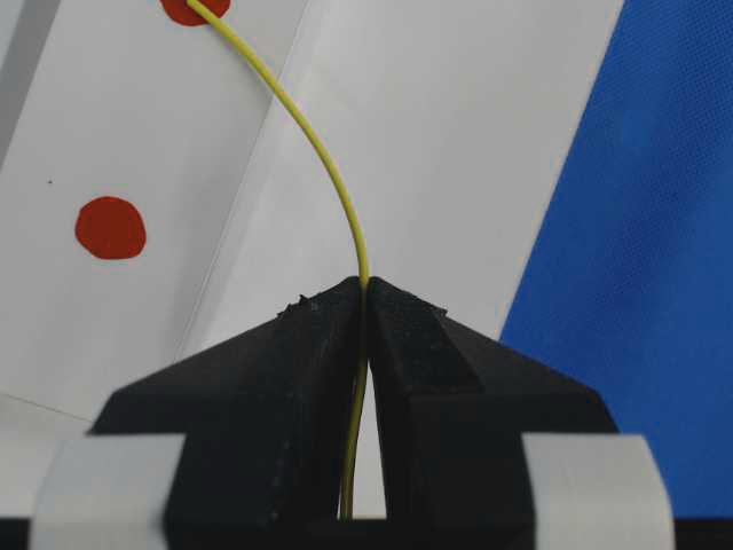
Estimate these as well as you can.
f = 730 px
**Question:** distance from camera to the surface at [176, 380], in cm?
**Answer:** Approximately 8.3 cm.

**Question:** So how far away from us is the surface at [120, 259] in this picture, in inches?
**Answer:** About 7.0 in.

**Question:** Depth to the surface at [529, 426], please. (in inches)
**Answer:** 2.8 in from the camera.

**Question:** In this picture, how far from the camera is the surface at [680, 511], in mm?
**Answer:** It's about 237 mm away.

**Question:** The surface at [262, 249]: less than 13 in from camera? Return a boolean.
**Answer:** True

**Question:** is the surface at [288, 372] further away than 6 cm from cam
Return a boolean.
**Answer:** True

